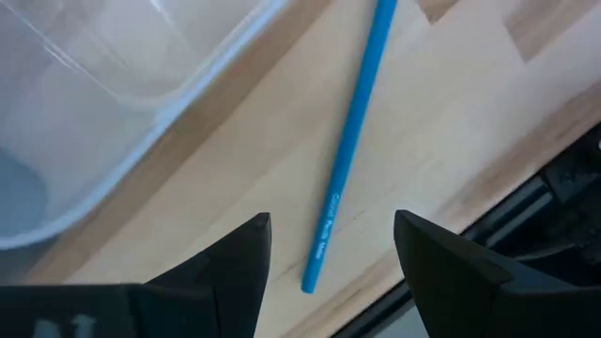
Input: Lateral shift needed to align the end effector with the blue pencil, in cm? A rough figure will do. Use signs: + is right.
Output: +2
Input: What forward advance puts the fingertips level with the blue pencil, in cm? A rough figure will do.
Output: 4
